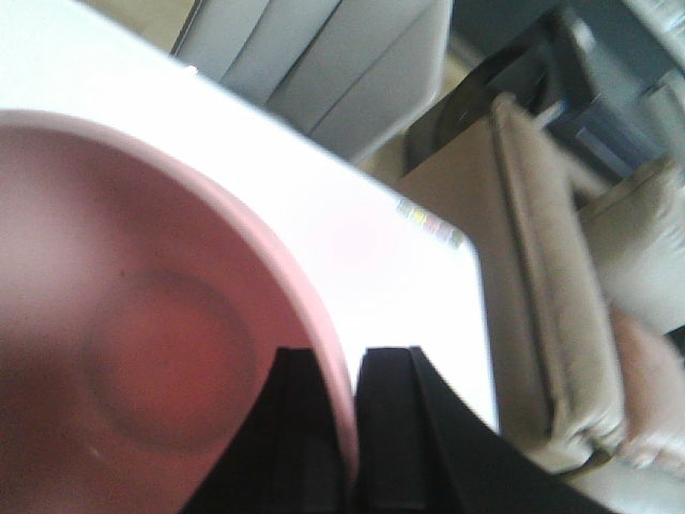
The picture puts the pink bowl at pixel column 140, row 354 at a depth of 16.8 cm.
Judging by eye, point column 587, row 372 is 108.1 cm from the camera.
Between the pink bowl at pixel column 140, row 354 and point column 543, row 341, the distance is 110.6 cm.
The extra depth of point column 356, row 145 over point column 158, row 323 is 105.9 cm.
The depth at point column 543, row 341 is 113.9 cm.
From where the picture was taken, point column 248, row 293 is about 15.2 cm away.
